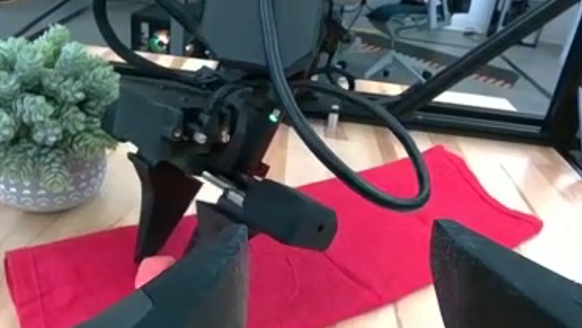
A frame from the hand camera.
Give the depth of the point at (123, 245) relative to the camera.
380 mm
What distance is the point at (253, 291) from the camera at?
372 mm
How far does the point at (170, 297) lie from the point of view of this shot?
72 mm
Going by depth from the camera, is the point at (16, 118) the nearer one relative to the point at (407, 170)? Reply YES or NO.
YES
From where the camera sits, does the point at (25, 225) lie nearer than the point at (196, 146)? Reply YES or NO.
NO
